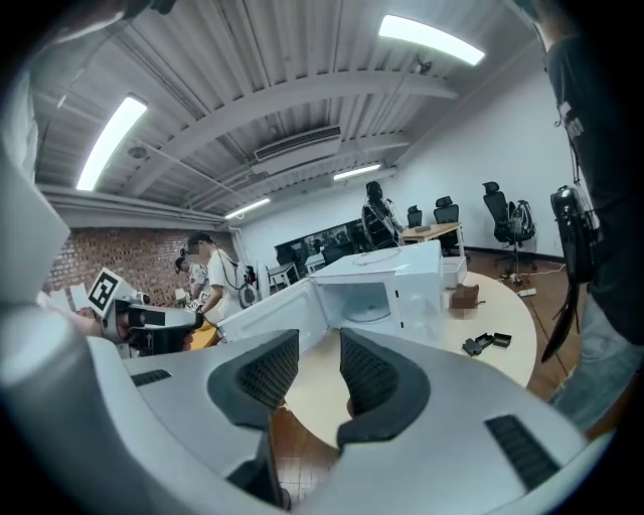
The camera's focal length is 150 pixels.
<question>If I'm looking through this camera, how far away is pixel <426, 246>?
A) 0.4 m B) 0.7 m</question>
<answer>A</answer>
<question>What's the length of the vector from pixel <352, 319> to pixel <251, 192>?
A) 0.9 m B) 2.0 m C) 0.5 m D) 4.1 m</question>
<answer>D</answer>
<question>please estimate depth for pixel <352, 319>
A) 1.1 m B) 0.3 m C) 0.6 m</question>
<answer>C</answer>
